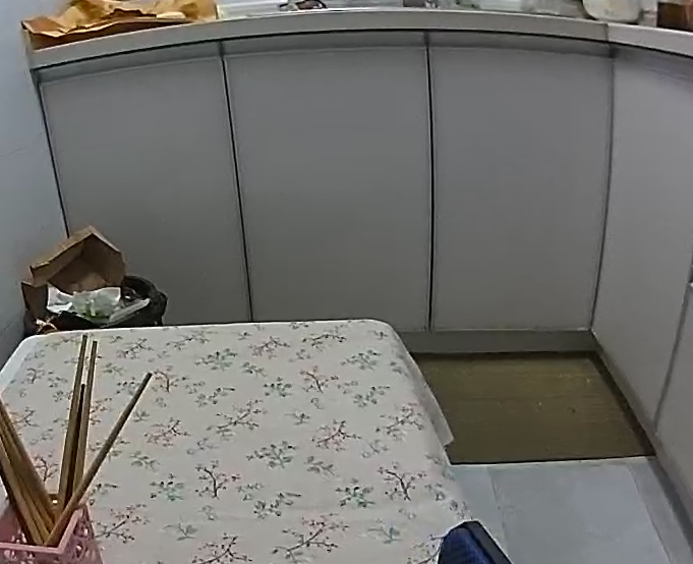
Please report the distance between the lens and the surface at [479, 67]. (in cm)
Around 121 cm.
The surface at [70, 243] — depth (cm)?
115 cm, roughly.
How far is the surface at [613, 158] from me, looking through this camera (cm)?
About 127 cm.
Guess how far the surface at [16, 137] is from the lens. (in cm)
110 cm.
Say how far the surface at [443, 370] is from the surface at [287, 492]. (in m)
Looks like 0.86 m.
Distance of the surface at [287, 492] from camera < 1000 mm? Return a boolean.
true
